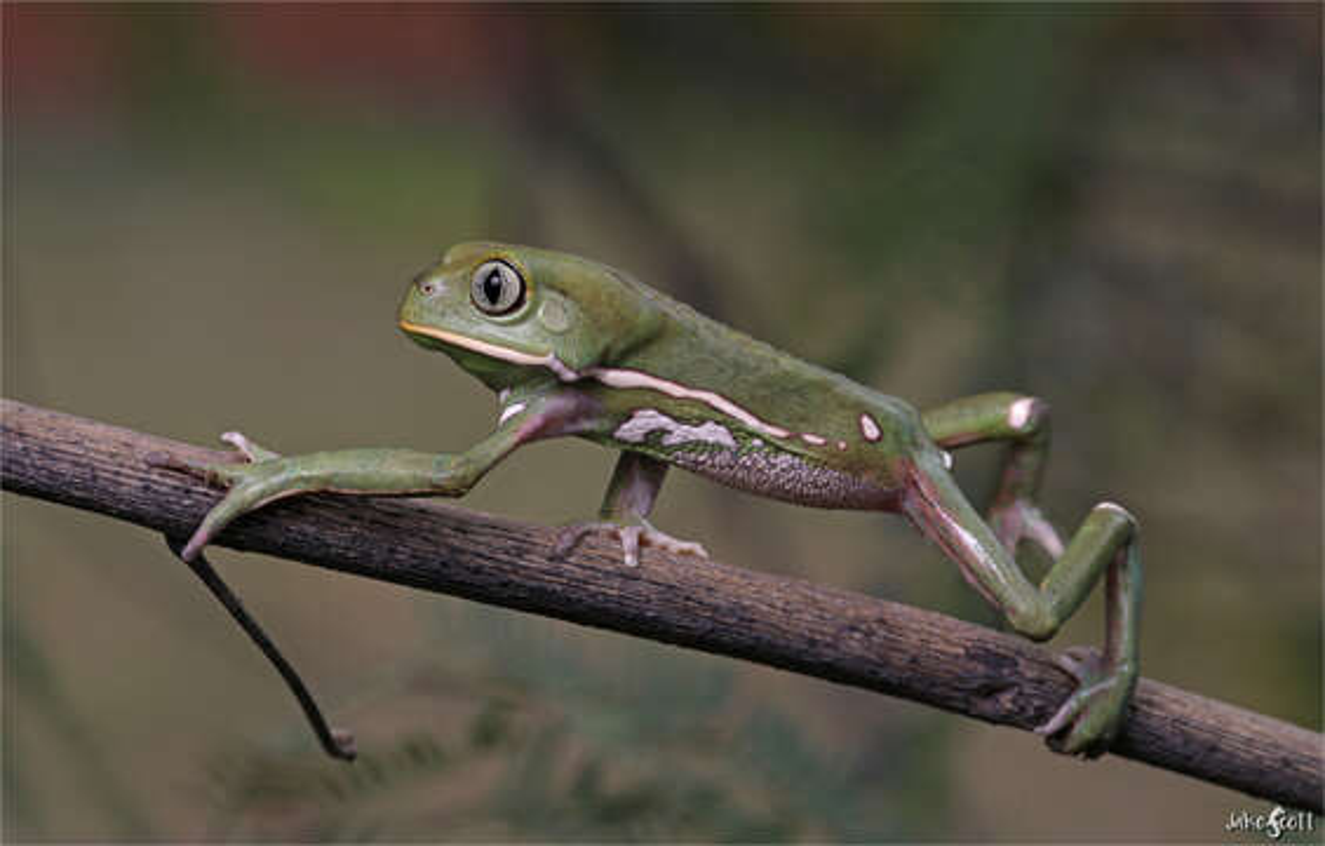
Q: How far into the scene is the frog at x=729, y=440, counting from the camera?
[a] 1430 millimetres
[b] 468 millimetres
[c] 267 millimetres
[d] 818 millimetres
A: [c] 267 millimetres
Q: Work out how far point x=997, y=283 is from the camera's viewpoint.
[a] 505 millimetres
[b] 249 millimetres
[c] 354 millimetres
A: [c] 354 millimetres
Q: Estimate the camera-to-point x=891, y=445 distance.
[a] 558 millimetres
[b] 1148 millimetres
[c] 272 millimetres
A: [c] 272 millimetres
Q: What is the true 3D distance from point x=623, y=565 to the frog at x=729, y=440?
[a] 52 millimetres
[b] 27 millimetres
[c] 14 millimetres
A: [b] 27 millimetres
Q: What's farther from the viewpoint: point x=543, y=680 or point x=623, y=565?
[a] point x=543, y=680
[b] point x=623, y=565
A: [a] point x=543, y=680
